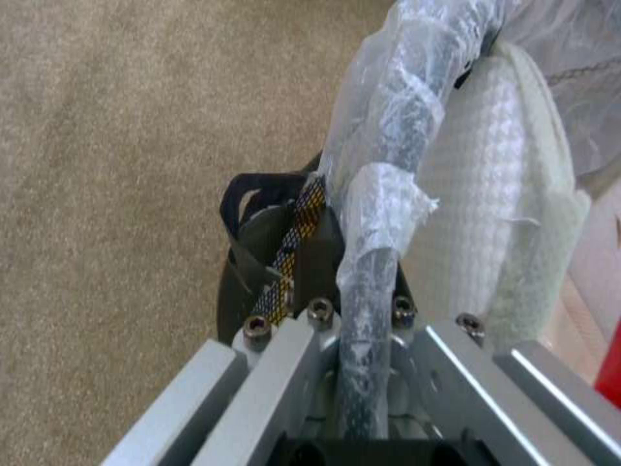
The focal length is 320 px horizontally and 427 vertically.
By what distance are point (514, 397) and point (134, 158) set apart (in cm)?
40.5

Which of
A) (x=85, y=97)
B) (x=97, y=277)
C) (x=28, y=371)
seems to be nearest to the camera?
(x=28, y=371)

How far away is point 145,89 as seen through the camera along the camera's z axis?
1.318ft

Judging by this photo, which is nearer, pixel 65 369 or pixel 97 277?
pixel 65 369

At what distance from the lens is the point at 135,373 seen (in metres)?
0.31

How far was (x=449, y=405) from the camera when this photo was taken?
8.0 centimetres

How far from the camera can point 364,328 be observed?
0.09 meters

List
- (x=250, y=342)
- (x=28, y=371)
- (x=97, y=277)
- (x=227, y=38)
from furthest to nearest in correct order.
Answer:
(x=227, y=38)
(x=97, y=277)
(x=28, y=371)
(x=250, y=342)

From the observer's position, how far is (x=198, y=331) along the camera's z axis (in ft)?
1.13

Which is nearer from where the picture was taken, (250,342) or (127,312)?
(250,342)

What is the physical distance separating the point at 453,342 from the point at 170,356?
0.32m

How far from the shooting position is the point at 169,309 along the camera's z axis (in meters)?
0.34

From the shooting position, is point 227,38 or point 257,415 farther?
point 227,38

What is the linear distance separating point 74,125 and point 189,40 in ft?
0.58

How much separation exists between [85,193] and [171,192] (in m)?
0.09

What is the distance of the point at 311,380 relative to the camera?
89 mm

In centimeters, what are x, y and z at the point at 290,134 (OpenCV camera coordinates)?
(-2.8, -11.2, 46.8)

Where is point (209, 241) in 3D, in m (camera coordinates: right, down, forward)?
(-0.118, 0.006, 0.378)

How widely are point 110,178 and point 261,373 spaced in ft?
1.18

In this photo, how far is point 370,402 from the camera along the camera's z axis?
0.09 meters

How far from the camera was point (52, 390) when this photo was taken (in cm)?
28.4

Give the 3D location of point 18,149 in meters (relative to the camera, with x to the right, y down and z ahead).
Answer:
(-0.305, -0.068, 0.329)

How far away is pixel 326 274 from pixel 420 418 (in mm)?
46
